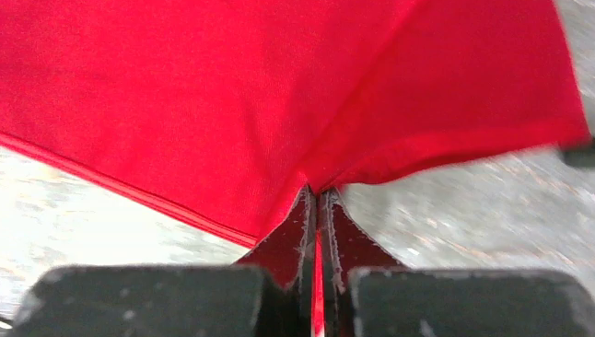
### Along the viewing direction, how far away is the spot at pixel [356, 61] in cm?
about 20.5 cm

### Estimate the camera's range to the spot at pixel [85, 62]. I need it in cm.
about 23.0 cm

### For this image, is the spot at pixel [319, 48] less than 33 cm away from the camera?
yes

### Quick one: depth of the spot at pixel [589, 187] in cm?
about 23.0 cm

### What distance is there between the spot at pixel [85, 62] and the spot at pixel [87, 47] in cm?
about 0.9 cm

### Would you say the spot at pixel [356, 0] is behind the spot at pixel [114, 133], depth-wise, from the camera's view?
no

